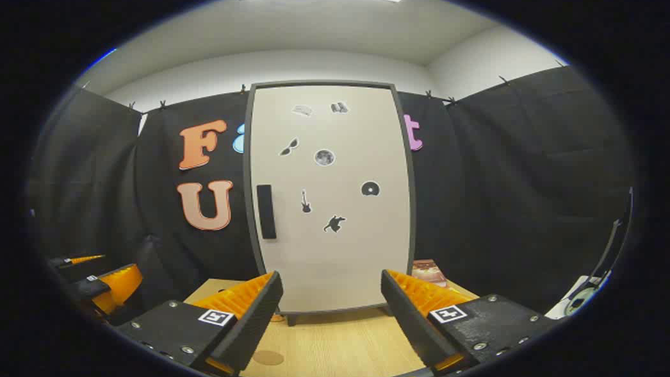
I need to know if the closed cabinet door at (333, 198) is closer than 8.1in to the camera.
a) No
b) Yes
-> a
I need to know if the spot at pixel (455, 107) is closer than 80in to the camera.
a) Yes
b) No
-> a
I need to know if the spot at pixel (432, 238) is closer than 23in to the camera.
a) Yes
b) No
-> b
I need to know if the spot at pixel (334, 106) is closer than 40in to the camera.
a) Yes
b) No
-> a
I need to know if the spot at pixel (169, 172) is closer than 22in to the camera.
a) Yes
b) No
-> b
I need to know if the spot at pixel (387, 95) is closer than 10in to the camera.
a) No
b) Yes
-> a
